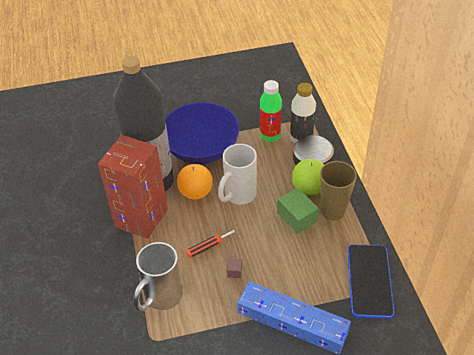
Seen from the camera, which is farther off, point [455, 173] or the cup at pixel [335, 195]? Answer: point [455, 173]
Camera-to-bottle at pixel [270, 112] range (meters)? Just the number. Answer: 1.35
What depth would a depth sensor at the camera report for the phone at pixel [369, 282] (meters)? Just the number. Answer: 1.16
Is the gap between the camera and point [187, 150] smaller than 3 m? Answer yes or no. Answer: yes
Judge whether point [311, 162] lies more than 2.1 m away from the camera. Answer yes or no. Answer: no
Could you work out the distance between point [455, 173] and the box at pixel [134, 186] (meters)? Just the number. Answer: 0.78
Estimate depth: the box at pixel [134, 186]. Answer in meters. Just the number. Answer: 1.13
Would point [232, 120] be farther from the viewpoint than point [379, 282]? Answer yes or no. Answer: yes
